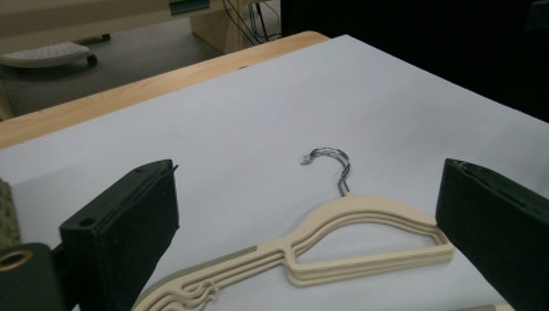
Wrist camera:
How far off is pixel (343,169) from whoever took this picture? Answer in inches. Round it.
roughly 13 in
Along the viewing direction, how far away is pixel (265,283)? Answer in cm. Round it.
roughly 24 cm
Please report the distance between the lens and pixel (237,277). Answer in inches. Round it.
roughly 10 in
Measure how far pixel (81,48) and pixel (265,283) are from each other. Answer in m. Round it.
roughly 1.87 m
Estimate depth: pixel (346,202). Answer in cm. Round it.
roughly 30 cm
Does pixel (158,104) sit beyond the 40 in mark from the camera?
no
